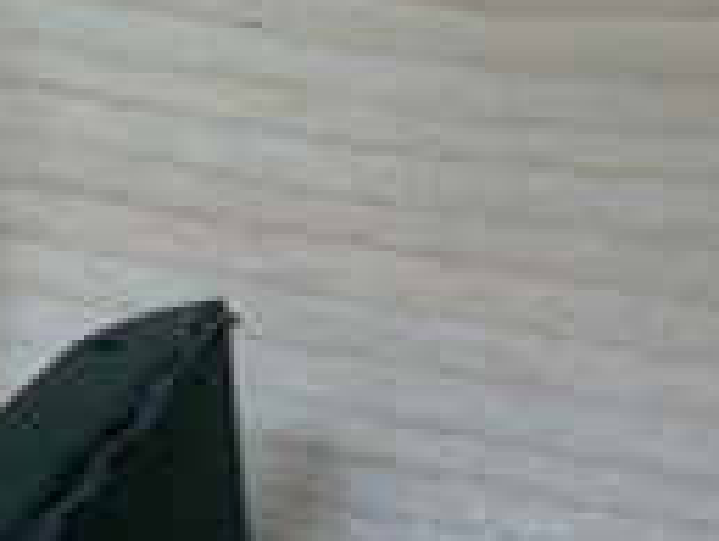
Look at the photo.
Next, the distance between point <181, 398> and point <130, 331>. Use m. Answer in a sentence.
Taking depth into account, point <181, 398> and point <130, 331> are 0.008 m apart.
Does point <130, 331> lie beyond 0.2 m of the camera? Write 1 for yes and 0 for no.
0
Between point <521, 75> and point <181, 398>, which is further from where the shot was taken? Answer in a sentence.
Measured from the camera, the farther of point <181, 398> and point <521, 75> is point <521, 75>.
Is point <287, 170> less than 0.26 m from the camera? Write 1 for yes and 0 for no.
1
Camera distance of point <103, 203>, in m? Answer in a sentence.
The z-distance from the camera to point <103, 203> is 0.123 m.
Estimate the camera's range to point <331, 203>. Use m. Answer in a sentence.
The depth of point <331, 203> is 0.118 m.
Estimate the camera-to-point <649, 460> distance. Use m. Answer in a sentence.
In this image, the depth of point <649, 460> is roughly 0.101 m.
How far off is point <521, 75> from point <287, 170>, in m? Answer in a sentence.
The distance from point <287, 170> to point <521, 75> is 0.025 m.
